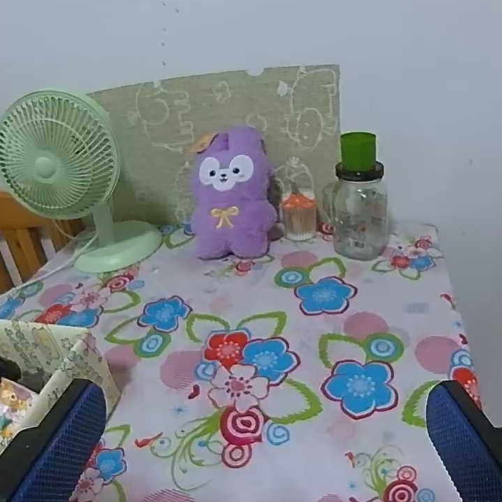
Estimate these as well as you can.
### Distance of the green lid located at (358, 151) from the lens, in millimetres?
About 578 millimetres.

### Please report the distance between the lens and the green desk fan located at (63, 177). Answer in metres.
0.579 metres.

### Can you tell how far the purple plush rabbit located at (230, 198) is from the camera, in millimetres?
I'd estimate 669 millimetres.

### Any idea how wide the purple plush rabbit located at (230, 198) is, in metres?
0.126 metres, roughly.

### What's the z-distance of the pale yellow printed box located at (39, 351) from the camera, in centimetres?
It's 42.2 centimetres away.

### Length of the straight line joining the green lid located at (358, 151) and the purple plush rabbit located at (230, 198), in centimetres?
About 21.4 centimetres apart.

